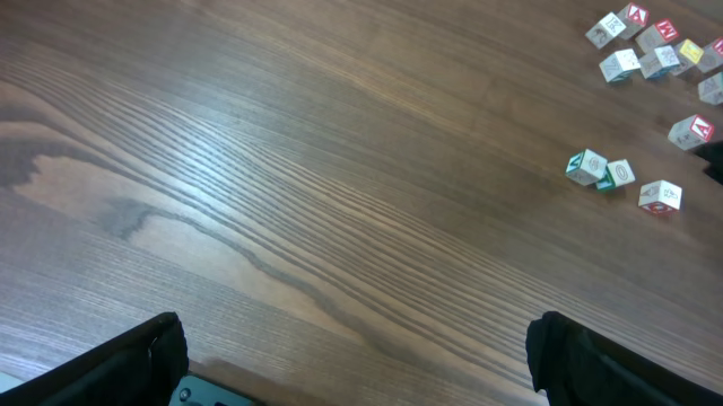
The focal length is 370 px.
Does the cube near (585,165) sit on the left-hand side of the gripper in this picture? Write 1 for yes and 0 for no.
0
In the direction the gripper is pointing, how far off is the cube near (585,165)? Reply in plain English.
The fingertips would draw level with the cube near (585,165) after a forward move of 343 mm.
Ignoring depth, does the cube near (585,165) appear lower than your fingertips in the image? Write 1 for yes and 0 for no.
0.
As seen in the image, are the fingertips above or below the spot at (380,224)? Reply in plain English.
In the image, the fingertips are below the spot at (380,224).
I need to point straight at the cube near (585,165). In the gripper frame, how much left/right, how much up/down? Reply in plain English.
The sideways and vertical offset from the gripper's axis to the cube near (585,165) is 268 mm to the right and 79 mm down.
